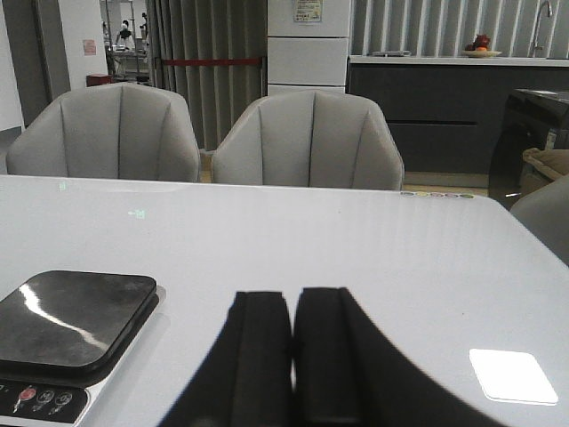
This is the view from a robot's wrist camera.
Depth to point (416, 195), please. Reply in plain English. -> In this image, the depth of point (416, 195) is roughly 33.2 inches.
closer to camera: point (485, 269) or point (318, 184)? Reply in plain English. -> The nearer to the camera, of point (485, 269) and point (318, 184), is point (485, 269).
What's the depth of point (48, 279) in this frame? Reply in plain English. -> Point (48, 279) lies at roughly 18.2 inches from the camera.
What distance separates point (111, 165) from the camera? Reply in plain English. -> The range from the camera to point (111, 165) is 47.9 inches.
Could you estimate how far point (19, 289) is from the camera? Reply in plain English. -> Point (19, 289) lies at roughly 17.5 inches from the camera.
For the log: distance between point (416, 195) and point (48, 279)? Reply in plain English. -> The segment joining point (416, 195) and point (48, 279) has a length of 25.1 inches.
